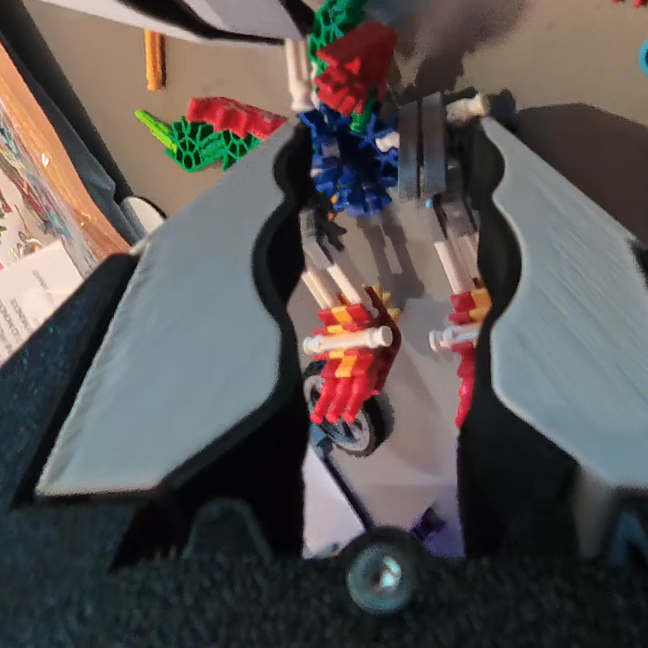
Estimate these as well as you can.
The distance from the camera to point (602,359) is 7.5 cm.
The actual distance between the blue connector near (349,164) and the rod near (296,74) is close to 2.7 cm.
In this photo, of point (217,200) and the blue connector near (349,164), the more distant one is the blue connector near (349,164).
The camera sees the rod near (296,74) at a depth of 14.9 cm.
